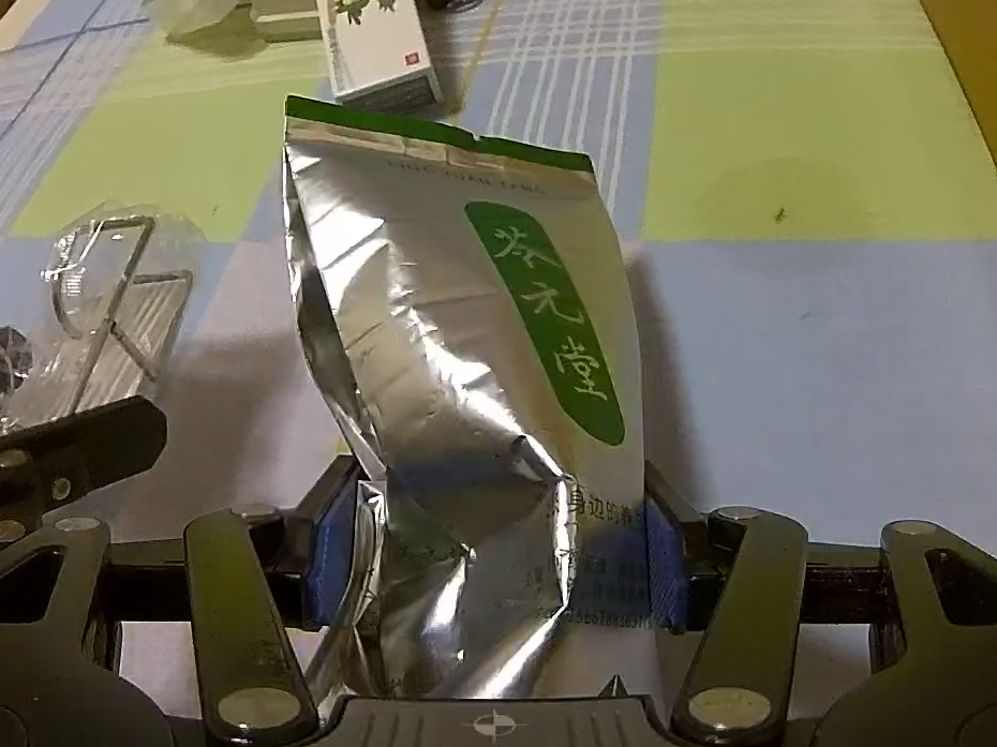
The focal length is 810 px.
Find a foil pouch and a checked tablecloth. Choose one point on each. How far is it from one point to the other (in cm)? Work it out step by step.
Foil pouch: at (463, 357), depth ≈ 11.8 cm
Checked tablecloth: at (764, 78), depth ≈ 27.4 cm
Difference across the image ≈ 13.5 cm
Depth difference = 27.4 - 11.8 = 15.6 cm
Straight-line distance = sqrt(difference across the image^2 + depth difference^2) = sqrt(13.5^2 + 15.6^2) = 20.6 cm
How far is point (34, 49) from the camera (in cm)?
46.0
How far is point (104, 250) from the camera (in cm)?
19.8
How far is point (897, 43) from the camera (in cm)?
27.0
